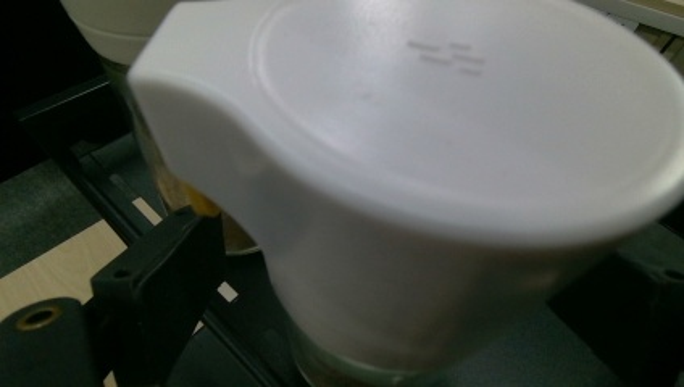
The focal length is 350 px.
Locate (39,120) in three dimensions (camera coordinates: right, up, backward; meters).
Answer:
(-0.175, 0.042, -0.202)

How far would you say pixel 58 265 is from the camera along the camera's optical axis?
49.2 cm

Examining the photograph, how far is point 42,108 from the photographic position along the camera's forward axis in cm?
20.3

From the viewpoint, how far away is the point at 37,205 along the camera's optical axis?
1.280m

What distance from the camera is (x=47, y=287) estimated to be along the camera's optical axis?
471 millimetres

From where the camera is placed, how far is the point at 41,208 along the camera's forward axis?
1.276m

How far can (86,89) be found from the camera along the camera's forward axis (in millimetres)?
220

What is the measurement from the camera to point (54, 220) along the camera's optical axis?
1.254 meters

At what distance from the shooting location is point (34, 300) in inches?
18.08
